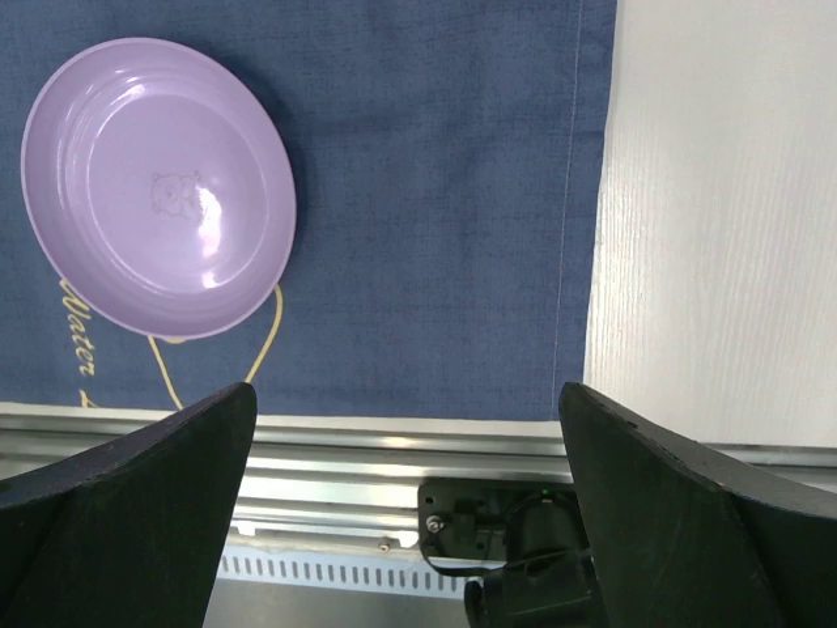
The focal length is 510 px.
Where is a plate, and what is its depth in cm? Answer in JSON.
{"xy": [158, 179], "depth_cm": 36.3}
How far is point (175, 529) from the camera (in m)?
0.099
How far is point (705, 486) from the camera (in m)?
0.077
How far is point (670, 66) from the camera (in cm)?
30.4
